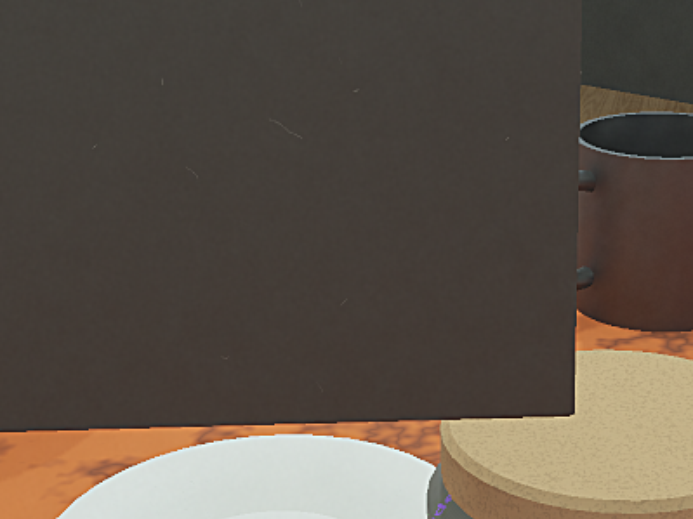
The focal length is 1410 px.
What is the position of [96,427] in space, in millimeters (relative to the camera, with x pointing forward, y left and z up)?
(269, 47, -32)

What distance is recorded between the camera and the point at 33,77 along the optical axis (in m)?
0.246

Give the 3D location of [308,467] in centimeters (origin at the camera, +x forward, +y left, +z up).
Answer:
(52.3, 1.4, -7.7)

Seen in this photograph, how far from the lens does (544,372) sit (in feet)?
0.857

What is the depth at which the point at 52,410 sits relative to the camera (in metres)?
0.268

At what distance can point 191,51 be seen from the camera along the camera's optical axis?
244 millimetres

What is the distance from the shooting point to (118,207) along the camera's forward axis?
0.254 m

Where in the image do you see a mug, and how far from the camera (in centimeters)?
(664, 221), 64.0 centimeters

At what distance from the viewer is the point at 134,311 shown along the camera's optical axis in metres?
0.260

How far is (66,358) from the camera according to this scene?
26.4cm

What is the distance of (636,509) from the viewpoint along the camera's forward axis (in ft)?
0.949
